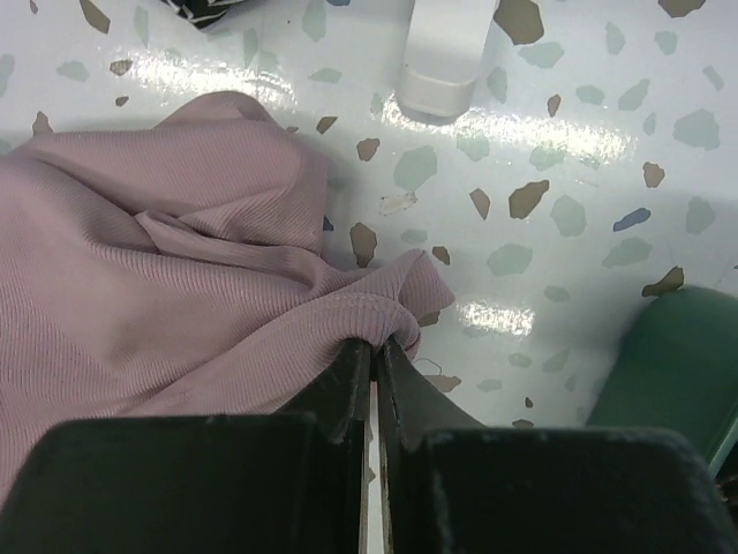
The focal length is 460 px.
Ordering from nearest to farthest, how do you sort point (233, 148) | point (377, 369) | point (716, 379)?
point (377, 369) → point (716, 379) → point (233, 148)

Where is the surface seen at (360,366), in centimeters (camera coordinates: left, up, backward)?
(0.4, -1.9, -10.6)

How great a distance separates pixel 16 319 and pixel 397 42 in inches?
7.60

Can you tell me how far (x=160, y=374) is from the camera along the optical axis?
0.186 m

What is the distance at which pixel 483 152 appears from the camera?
19.0cm

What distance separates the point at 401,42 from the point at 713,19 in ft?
0.390

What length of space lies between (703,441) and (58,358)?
0.240 meters

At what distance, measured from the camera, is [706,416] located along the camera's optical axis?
0.137 meters

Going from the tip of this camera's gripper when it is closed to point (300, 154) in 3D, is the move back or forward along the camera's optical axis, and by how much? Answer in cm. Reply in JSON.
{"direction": "forward", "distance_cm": 1.9}

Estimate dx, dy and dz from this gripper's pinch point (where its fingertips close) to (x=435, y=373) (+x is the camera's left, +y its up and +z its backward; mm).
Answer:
(-29, -25, -69)

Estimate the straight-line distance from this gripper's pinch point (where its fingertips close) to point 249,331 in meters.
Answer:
0.052

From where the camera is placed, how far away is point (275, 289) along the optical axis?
0.545 feet

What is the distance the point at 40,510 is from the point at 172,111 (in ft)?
0.653

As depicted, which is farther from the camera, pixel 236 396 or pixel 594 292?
pixel 594 292

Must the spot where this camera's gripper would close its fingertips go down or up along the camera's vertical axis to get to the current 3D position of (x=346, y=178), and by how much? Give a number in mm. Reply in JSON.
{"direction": "up", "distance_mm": 64}

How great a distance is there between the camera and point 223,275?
16.6 centimetres

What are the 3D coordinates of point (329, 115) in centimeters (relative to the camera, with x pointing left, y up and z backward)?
(2.1, 7.1, -19.1)

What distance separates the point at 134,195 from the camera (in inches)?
6.81

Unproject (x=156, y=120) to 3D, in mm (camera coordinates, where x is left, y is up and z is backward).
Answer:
(97, 71, -196)

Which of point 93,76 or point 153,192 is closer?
point 153,192

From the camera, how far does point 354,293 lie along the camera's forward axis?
0.478 feet

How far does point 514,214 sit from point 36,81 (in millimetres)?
216

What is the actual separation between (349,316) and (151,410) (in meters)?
0.109

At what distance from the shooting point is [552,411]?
8.63 inches

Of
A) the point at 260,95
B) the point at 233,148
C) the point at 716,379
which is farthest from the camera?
the point at 260,95

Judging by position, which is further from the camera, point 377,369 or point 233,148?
point 233,148

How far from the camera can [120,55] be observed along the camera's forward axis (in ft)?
0.623
